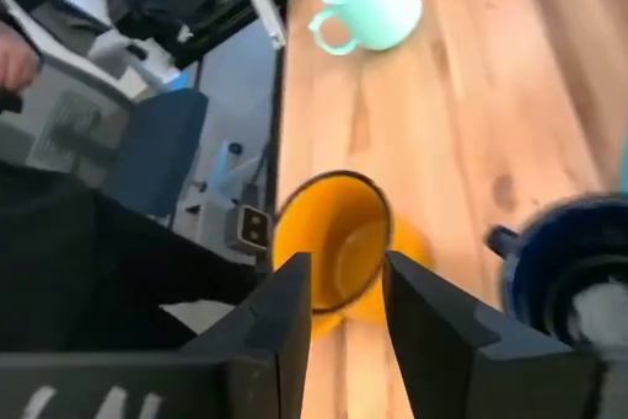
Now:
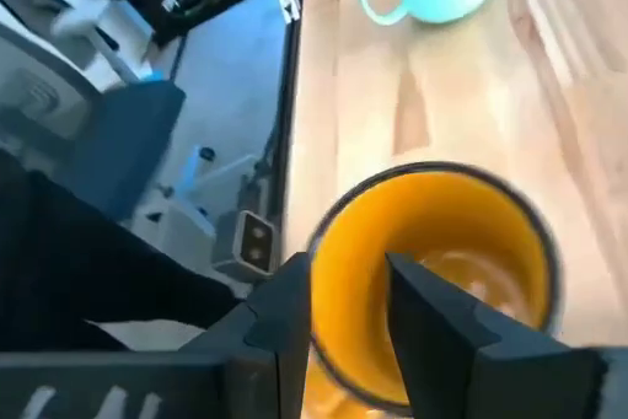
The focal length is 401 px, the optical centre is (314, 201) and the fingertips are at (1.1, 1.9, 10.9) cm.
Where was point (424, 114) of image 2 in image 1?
[369, 124]
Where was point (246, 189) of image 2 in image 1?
[246, 189]
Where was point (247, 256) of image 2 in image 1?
[248, 236]
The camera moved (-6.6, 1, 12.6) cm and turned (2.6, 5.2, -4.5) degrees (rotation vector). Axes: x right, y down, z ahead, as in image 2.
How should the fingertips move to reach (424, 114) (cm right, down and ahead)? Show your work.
In image 1: (369, 124)
Lens distortion: small
Without the rotation = (369, 124) rotated by (-2.6, -5.2, 4.5) degrees = (337, 146)
Parallax in x = 337 - 424 = -87 px
Pixels from centre = 337 - 314 = 23 px
Depth = (focal length * move right - pixels from centre * move ahead) / parallax = (401 * (-6.6) - 23 * 12.6) / (-87) = (-2646.6 - 289.8) / (-87) = -2936.4 / (-87) = 33.8 cm
Right of the camera = (x - centre x) * depth / focal length = (424 - 314) * 33.8 / 401 = 9.3 cm
Down from the camera = (y - centre y) * depth / focal length = (114 - 201) * 33.8 / 401 = -7.3 cm
Offset = (right, down, depth) - fingertips = (9.3, -7.3, 33.8) - (1.1, 1.9, 10.9) = (8.2, -9.2, 22.9) cm
Between the fingers? no
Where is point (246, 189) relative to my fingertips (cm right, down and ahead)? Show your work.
In image 1: (246, 189)
Lens distortion: small
Without the rotation = (246, 189) rotated by (-2.6, -5.2, 4.5) degrees = (208, 200)
Parallax in x = 208 - 246 = -38 px
Pixels from centre = 208 - 314 = -106 px
Depth = (focal length * move right - pixels from centre * move ahead) / parallax = (401 * (-6.6) - (-106) * 12.6) / (-38) = (-2646.6 - (-1335.6)) / (-38) = -1311 / (-38) = 34.5 cm
Right of the camera = (x - centre x) * depth / focal length = (246 - 314) * 34.5 / 401 = -5.9 cm
Down from the camera = (y - centre y) * depth / focal length = (189 - 201) * 34.5 / 401 = -1.0 cm
Offset = (right, down, depth) - fingertips = (-5.9, -1.0, 34.5) - (1.1, 1.9, 10.9) = (-7.0, -2.9, 23.6) cm
Between the fingers? no
